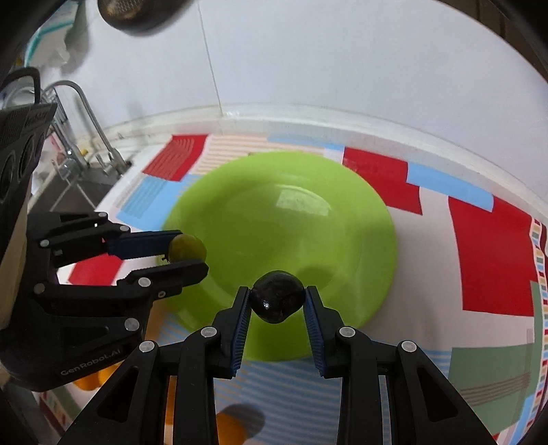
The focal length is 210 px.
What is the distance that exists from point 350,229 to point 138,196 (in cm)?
27.4

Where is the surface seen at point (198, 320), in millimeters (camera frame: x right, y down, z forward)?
(-59, 63, 141)

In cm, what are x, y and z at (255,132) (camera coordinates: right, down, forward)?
(-3.1, -14.6, 27.4)

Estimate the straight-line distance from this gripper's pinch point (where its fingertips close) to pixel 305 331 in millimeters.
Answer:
35

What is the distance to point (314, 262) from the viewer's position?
173 mm

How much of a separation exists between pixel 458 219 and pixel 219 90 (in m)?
0.36

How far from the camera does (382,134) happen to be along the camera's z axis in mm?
217

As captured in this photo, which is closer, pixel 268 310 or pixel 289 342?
pixel 268 310

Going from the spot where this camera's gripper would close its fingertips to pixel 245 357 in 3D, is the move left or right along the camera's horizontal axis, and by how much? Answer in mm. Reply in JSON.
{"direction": "left", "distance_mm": 22}

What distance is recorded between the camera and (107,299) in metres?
0.07

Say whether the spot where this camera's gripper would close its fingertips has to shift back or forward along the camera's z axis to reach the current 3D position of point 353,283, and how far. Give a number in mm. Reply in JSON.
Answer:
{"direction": "forward", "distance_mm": 22}

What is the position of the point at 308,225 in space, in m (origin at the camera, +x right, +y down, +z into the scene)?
(0.029, -0.009, 0.193)

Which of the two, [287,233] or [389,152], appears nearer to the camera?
[287,233]

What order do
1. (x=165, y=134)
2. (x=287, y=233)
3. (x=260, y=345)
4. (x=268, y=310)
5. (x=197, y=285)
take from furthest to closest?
(x=165, y=134), (x=287, y=233), (x=197, y=285), (x=260, y=345), (x=268, y=310)

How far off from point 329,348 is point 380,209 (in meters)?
0.15

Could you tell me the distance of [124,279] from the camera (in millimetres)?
89

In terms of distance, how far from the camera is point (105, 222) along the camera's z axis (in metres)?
0.11

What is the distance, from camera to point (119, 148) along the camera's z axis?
0.38m

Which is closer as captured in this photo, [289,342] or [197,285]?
[289,342]

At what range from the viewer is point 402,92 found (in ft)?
0.55

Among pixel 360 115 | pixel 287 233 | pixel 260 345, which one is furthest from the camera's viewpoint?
pixel 360 115

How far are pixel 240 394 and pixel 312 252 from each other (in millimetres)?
130

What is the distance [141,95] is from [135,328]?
41.3 cm

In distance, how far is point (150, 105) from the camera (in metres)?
0.29

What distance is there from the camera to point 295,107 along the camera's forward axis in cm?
24.0

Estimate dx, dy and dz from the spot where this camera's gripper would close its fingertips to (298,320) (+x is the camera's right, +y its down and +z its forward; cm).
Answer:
(1.4, 2.4, 1.1)

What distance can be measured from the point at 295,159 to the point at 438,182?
190 mm
